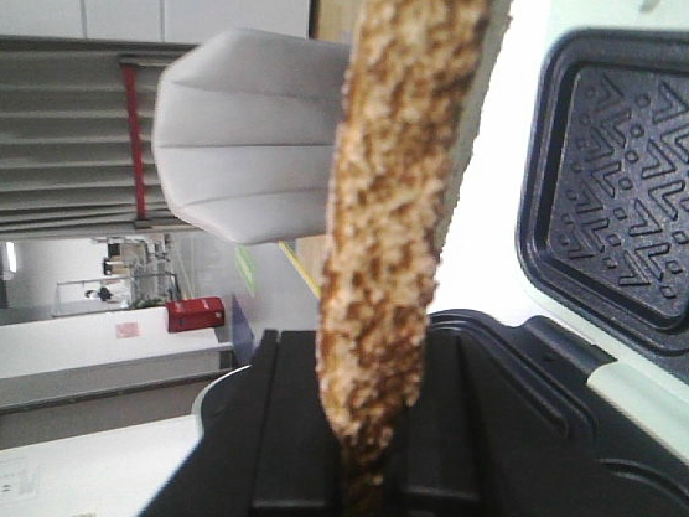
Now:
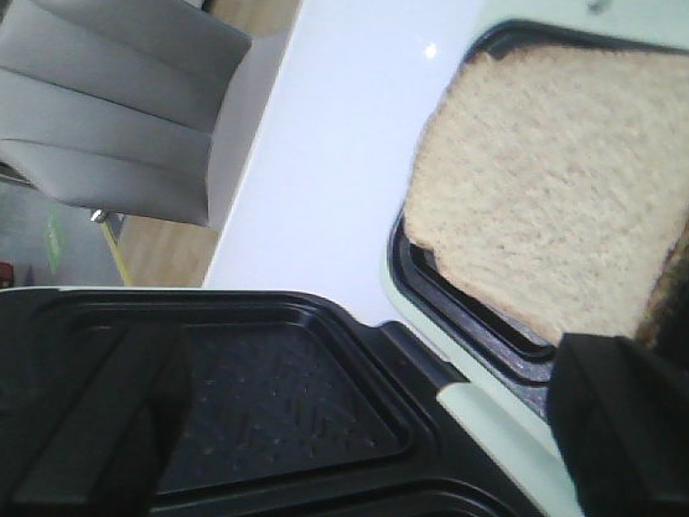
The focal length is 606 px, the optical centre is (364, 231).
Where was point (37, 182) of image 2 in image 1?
[220, 233]
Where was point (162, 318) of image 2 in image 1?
hidden
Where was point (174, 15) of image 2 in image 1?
[288, 53]
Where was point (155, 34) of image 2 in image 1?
[278, 75]
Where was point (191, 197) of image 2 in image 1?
hidden
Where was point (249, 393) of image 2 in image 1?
hidden
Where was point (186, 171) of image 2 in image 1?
hidden
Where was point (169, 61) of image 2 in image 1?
[295, 94]
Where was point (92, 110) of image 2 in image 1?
[245, 158]
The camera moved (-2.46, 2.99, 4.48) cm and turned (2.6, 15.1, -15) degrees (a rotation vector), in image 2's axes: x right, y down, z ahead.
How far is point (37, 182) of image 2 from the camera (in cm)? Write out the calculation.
In image 1: (220, 233)
Lens distortion: small
Without the rotation = (220, 233) rotated by (-2.6, -15.1, 15) degrees = (39, 198)
Parallax in y = 198 − 182 = 16 px
Pixels from centre = 198 − 231 = -33 px
Depth = (focal length × move down − pixels from centre × move ahead) / parallax = (606 × 2.99 − (-33) × 4.48) / 16 = (1811.94 − (-147.84)) / 16 = 1959.78 / 16 = 122.5 cm
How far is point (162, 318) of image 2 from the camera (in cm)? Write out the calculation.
In image 1: hidden, so can't triangulate
Depth by eye ≈ 26.5 cm
